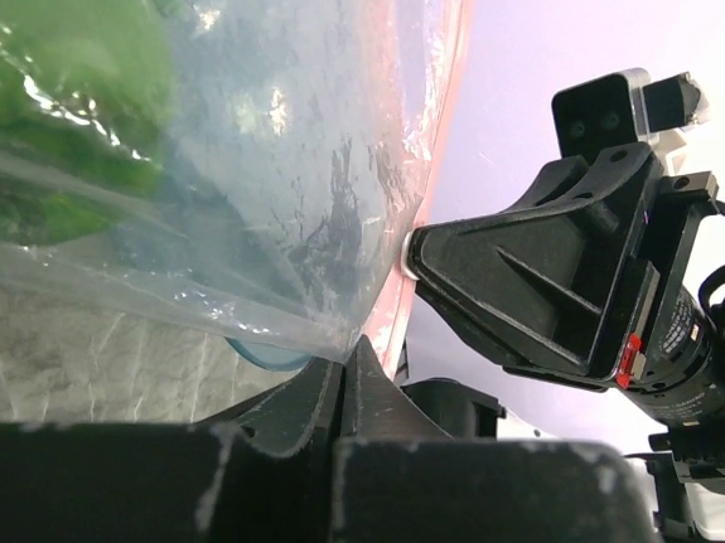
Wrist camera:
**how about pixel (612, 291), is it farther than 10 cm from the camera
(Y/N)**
Y

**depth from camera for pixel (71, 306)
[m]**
0.221 m

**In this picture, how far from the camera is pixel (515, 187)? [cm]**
65.1 cm

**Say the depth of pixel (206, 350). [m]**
0.308 m

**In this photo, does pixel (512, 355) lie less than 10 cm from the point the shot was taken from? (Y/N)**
N

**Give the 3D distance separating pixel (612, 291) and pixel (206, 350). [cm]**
23.3 cm

